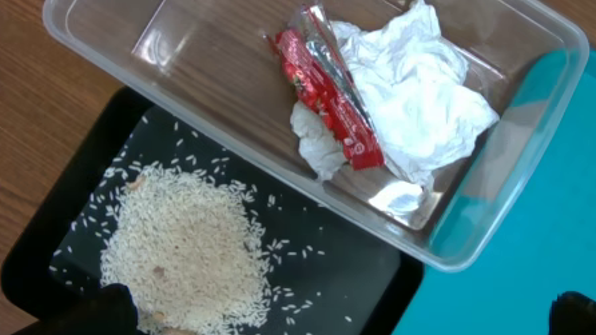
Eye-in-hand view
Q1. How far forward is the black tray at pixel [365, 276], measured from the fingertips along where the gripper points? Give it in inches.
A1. 8.3 in

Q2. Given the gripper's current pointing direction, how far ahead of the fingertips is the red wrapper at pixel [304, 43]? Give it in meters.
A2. 0.256 m

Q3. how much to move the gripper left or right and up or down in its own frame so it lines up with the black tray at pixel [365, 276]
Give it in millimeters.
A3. 17 mm right / 178 mm down

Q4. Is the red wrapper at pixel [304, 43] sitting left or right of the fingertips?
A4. left

